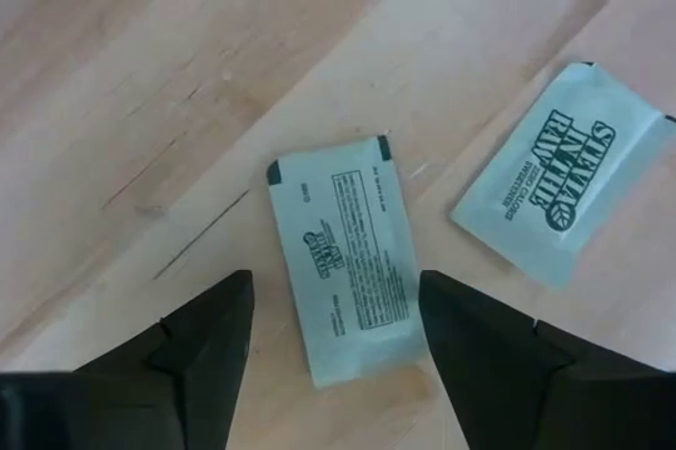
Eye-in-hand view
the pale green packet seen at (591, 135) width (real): 1.4 in.
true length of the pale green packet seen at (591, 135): 2.5 in.
